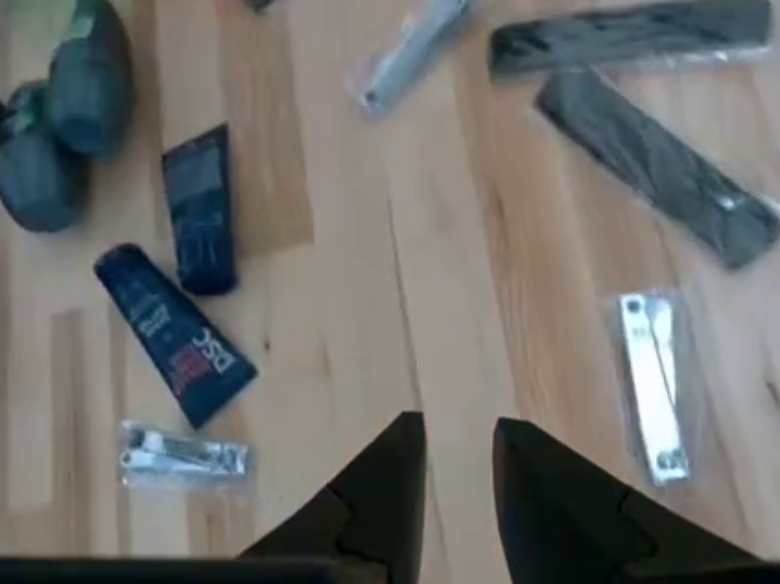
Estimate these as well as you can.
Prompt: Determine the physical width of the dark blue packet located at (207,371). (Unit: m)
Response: Approximately 0.034 m.

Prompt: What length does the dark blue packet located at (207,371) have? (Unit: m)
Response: It comes to about 0.102 m.

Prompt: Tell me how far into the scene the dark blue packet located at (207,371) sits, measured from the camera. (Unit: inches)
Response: The depth is 12.2 in.

